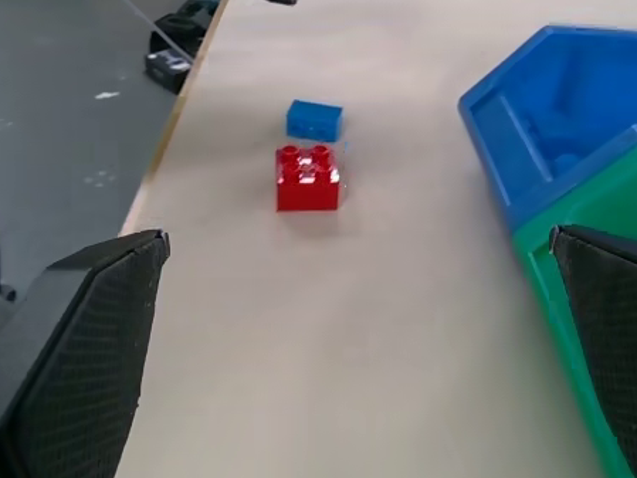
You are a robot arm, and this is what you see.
- Camera-to-pixel (x=358, y=114) range?
A) 866 mm
B) 564 mm
C) 367 mm
- C)
- Camera-to-pixel (x=126, y=426) range?
A) 40 mm
B) 83 mm
C) 19 mm
D) 9 mm
- B)
- Camera-to-pixel (x=382, y=221) range?
A) 285 mm
B) 128 mm
C) 426 mm
D) 191 mm
- A)
- Camera-to-pixel (x=370, y=185) range?
A) 205 mm
B) 309 mm
- B)
- Camera-to-pixel (x=328, y=290) range?
A) 1121 mm
B) 678 mm
C) 410 mm
D) 248 mm
- D)
- Camera-to-pixel (x=436, y=143) range?
A) 340 mm
B) 528 mm
- A)
- Compute the norm of the vector from pixel (x=370, y=185) to pixel (x=358, y=114).
A) 37 mm
B) 79 mm
C) 167 mm
- B)
